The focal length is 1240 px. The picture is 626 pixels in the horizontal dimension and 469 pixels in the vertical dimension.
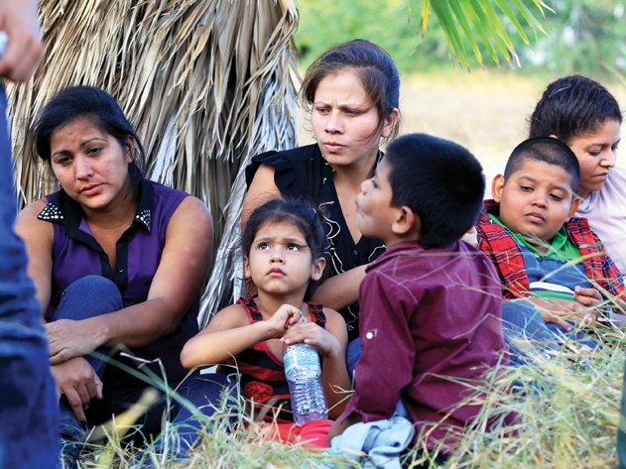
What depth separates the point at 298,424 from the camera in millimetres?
4099

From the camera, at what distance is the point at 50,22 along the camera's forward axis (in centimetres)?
663

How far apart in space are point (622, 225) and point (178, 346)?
219 cm

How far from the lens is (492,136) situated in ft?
63.6

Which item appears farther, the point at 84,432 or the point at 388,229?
the point at 84,432

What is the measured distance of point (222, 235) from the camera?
6.80 meters

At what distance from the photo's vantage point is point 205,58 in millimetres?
6398

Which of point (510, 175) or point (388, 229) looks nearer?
point (388, 229)

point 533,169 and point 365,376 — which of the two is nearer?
point 365,376

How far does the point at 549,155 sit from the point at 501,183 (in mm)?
408

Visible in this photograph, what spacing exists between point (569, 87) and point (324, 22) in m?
27.5

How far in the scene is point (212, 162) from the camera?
667 cm

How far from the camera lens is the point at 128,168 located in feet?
17.0

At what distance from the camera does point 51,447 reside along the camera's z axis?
110 inches

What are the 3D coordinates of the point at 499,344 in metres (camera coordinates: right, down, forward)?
(0.54, 0.32, 3.59)

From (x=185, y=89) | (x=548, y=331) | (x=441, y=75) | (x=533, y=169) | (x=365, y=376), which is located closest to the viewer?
(x=365, y=376)

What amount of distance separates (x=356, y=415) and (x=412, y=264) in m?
0.46

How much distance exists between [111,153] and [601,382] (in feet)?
7.16

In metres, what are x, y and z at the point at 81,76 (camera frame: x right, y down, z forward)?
(-1.21, -0.82, 6.47)

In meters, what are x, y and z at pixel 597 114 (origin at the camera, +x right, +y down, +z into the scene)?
(1.27, -0.54, 5.52)

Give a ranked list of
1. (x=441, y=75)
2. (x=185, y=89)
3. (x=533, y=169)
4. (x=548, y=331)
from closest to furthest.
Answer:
(x=548, y=331), (x=533, y=169), (x=185, y=89), (x=441, y=75)

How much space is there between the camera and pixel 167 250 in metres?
4.93

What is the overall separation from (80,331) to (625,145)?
10.8m
